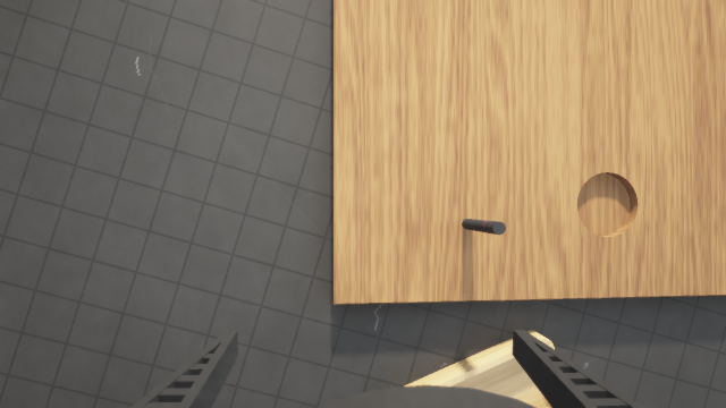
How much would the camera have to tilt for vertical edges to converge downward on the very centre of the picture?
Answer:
5°
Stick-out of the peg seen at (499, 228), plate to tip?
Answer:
30mm
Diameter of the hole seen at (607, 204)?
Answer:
27mm
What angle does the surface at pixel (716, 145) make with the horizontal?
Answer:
0°
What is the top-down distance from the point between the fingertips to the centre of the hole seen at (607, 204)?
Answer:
110mm
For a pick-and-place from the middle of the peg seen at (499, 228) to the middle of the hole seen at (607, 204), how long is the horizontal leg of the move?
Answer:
61mm
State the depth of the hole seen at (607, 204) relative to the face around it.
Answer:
4mm
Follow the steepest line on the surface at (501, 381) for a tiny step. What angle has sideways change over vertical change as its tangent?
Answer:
90°
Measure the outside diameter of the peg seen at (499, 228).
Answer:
4mm
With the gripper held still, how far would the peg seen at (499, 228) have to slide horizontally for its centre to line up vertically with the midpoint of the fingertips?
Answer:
55mm
